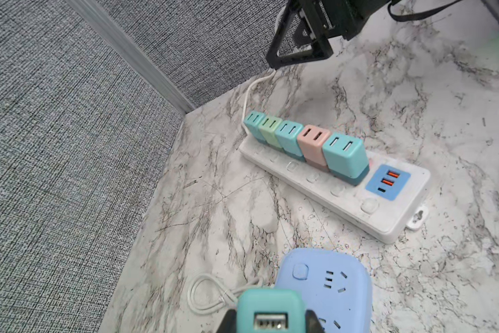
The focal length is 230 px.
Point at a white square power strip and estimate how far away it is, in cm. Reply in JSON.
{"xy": [379, 216], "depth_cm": 22.7}
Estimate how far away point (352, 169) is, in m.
0.24
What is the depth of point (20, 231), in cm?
40.1
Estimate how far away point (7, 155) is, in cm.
40.6
